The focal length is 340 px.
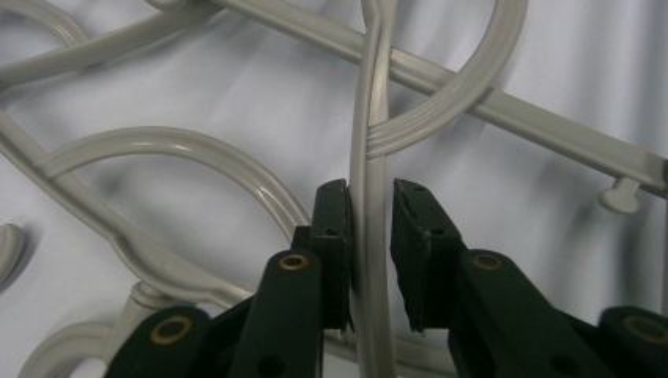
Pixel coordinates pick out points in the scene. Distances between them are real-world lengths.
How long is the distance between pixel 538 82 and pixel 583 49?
0.072ft

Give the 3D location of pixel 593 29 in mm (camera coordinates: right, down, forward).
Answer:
(99, -61, 130)

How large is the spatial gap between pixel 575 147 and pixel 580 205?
3.9 cm

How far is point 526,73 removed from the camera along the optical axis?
0.130 metres

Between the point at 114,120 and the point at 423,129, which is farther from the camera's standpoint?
the point at 114,120

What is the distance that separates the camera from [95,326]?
12.3 centimetres

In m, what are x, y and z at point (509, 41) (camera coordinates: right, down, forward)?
(0.047, -0.040, 0.091)

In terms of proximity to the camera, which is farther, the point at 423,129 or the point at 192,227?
the point at 192,227

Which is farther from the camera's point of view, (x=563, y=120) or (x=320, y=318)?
(x=563, y=120)

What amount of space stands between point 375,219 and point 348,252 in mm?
15

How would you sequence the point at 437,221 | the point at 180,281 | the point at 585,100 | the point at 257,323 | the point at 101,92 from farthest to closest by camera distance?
the point at 101,92, the point at 585,100, the point at 180,281, the point at 437,221, the point at 257,323

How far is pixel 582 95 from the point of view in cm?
12.6

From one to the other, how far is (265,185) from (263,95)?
0.156 ft

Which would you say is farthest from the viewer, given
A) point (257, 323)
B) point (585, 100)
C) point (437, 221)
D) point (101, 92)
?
point (101, 92)

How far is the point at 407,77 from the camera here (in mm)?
96

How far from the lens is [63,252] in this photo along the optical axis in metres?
0.133

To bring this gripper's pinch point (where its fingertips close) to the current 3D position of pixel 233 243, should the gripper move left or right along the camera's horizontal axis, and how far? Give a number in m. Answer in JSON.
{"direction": "left", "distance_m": 0.047}

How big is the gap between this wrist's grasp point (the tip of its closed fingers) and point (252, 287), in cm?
4.8

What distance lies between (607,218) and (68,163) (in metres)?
0.190

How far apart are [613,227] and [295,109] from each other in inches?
4.78

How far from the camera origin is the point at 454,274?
0.238ft

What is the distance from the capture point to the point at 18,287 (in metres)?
0.132

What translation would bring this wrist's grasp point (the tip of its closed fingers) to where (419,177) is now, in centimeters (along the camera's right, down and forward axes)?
(2.2, -1.2, 1.2)

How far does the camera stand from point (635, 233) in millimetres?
115

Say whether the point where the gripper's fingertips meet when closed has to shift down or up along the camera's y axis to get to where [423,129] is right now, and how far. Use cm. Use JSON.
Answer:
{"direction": "up", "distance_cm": 2.3}

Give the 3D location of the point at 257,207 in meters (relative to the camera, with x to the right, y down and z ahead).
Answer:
(-0.029, 0.007, 0.129)

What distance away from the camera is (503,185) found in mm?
122
